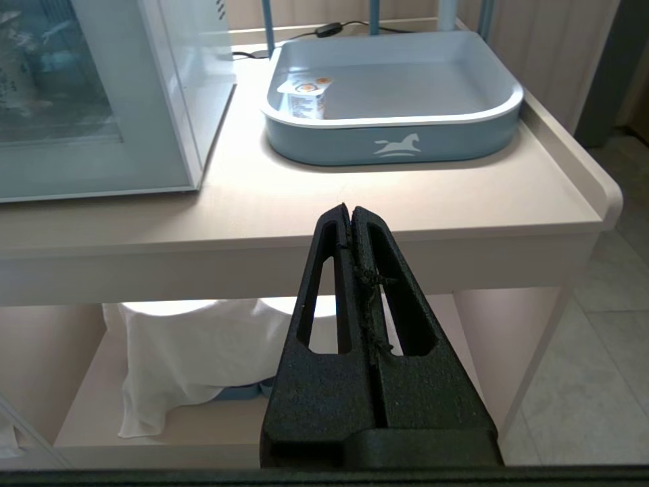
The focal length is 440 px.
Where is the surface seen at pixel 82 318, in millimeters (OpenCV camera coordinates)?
(-507, 156, 900)

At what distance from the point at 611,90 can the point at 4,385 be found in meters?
2.506

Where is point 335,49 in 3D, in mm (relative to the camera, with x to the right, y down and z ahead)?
(19, -345, 782)

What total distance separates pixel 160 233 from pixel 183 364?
38.1 cm

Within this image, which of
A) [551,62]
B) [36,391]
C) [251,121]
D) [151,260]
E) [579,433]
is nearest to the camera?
[151,260]

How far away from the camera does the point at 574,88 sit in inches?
41.70

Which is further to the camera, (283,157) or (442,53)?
(442,53)

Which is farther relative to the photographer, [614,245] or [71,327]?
[614,245]

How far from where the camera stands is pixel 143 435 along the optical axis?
2.664ft

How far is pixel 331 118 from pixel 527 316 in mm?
408

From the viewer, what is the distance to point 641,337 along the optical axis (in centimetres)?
140.3

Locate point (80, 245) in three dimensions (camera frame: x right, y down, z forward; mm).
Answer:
(-262, 2, 463)

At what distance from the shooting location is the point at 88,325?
925mm

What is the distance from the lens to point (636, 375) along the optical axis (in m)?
1.311

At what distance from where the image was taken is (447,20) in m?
0.799

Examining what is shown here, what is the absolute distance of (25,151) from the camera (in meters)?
0.468

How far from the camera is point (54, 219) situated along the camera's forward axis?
0.495 m

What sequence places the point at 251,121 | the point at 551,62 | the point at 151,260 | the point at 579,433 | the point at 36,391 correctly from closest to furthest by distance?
the point at 151,260 < the point at 251,121 < the point at 36,391 < the point at 551,62 < the point at 579,433

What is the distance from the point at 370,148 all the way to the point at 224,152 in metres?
0.197

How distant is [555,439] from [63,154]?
51.53 inches

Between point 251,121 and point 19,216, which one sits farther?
point 251,121

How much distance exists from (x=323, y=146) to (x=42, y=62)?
30.3 centimetres

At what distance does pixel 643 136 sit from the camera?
223.9 centimetres
